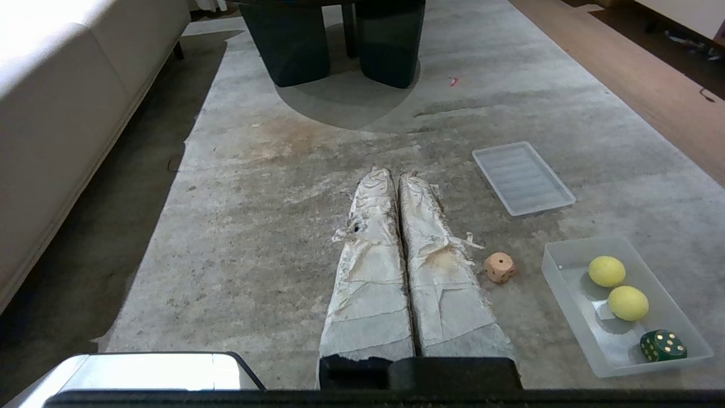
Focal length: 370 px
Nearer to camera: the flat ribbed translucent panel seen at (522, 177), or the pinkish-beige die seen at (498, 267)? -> pinkish-beige die
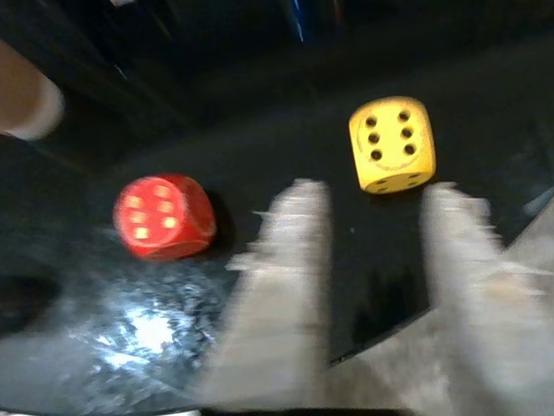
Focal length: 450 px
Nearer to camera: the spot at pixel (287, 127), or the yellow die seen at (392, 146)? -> yellow die seen at (392, 146)
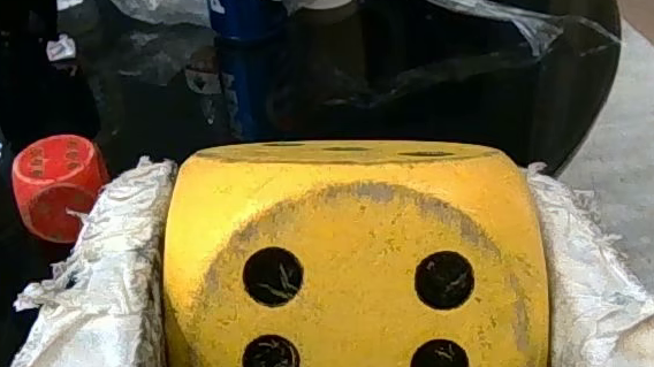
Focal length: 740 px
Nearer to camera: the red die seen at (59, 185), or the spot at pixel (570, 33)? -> red die seen at (59, 185)
